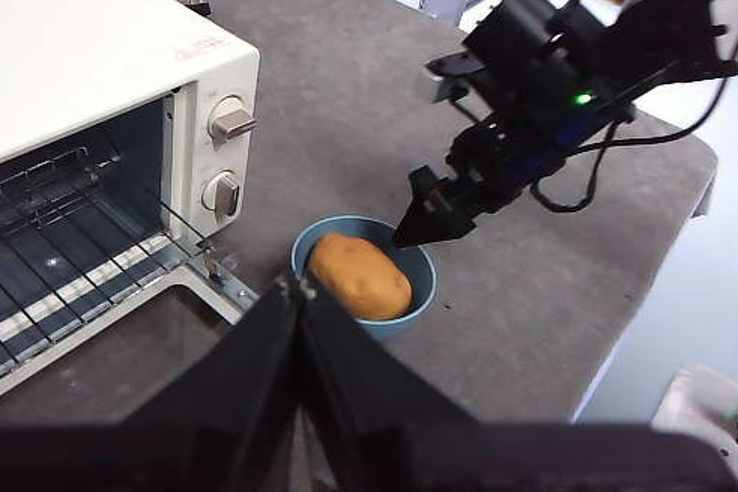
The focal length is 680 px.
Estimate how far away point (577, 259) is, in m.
0.688
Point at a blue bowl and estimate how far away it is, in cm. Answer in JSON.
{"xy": [414, 261], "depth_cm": 58.5}
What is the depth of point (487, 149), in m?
0.516
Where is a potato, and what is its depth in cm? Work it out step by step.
Location: (353, 268)
Edges: (322, 237), (399, 315)
Span in the image = √((399 - 322)² + (315 - 237)²) = 110 px
Physical span ≈ 8.9 cm
Depth = focal length × physical span / span in the image = 680 × 8.9 / 110 = 55.0 cm
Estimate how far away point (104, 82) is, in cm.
45.0
